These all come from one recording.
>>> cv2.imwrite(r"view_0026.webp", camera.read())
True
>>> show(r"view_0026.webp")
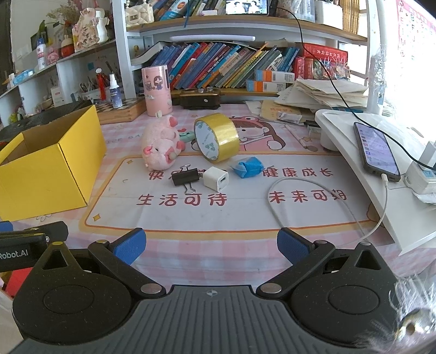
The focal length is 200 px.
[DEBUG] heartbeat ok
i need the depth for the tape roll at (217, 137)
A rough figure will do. Roughly 13 inches from the viewpoint.
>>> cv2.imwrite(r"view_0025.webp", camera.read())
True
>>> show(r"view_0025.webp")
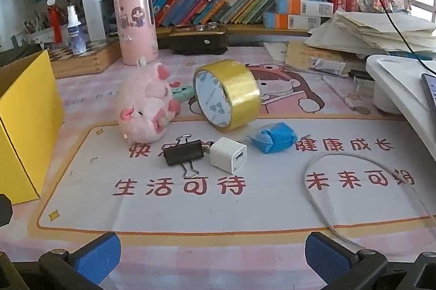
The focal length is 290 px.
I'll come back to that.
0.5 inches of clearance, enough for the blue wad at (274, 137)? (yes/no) no
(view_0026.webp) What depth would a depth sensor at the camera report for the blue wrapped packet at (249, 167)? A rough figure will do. 13 inches.
